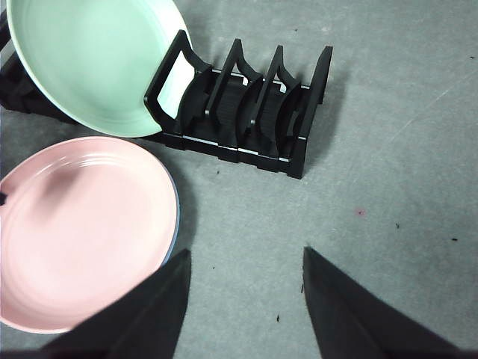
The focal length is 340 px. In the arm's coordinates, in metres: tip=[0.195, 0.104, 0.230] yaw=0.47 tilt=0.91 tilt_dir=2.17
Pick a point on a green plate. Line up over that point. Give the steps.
Green plate: at (92, 54)
Where the gripper would land: (279, 328)
Gap right in the picture ≈ -0.180 m
Gap up in the picture ≈ 0.254 m
Picture right, in the arm's axes = (cos(yaw), sin(yaw)) = (cos(0.47), sin(0.47)) = (0.892, 0.453)
Picture up, in the arm's axes = (-sin(yaw), cos(yaw)) = (-0.453, 0.892)
Move = gap right · picture right + gap up · picture up = -0.180 · (0.892, 0.453) + 0.254 · (-0.453, 0.892) = (-0.276, 0.145) m
New position = tip + move = (0.195, 0.104) + (-0.276, 0.145) = (-0.081, 0.249) m
Distance to move = √((-0.276)² + 0.145²) = 0.312 m
Lined up already (within 0.02 m)? 0.312 ≥ 0.02, so no
